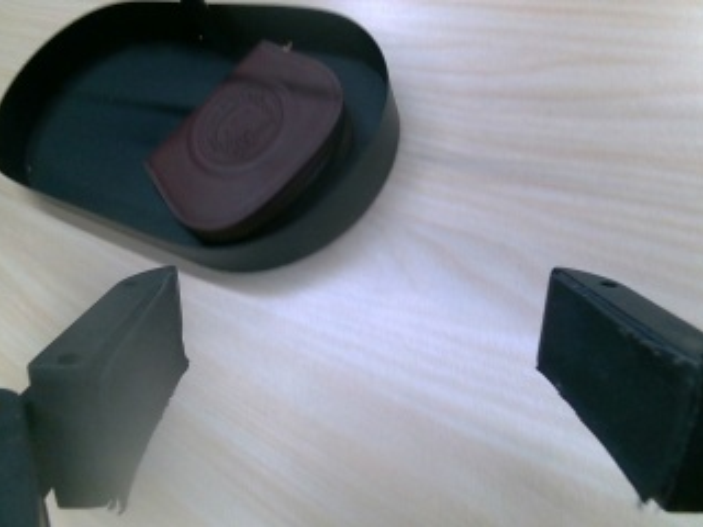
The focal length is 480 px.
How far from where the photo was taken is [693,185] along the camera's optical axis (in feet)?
0.644

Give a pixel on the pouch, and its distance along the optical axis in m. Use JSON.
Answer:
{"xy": [253, 137], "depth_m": 0.234}

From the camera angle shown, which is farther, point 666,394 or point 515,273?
point 515,273

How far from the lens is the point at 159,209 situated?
0.889 feet

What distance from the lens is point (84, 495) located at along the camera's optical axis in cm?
6.8

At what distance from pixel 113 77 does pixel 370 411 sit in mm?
305

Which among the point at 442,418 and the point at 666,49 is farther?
the point at 666,49

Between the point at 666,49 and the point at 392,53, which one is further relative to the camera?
the point at 392,53

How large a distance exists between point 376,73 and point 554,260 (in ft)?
0.453

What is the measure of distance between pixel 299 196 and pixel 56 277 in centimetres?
16.1

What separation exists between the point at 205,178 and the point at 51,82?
0.212m

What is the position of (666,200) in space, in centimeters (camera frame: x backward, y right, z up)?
(-19.7, 12.4, 2.5)

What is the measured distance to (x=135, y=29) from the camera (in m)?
0.338

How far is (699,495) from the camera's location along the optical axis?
0.238ft

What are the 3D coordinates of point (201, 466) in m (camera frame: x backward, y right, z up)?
(-0.203, -0.065, -0.088)

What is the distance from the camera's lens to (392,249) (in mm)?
221

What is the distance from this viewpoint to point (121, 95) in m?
0.326

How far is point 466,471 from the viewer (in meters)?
0.177
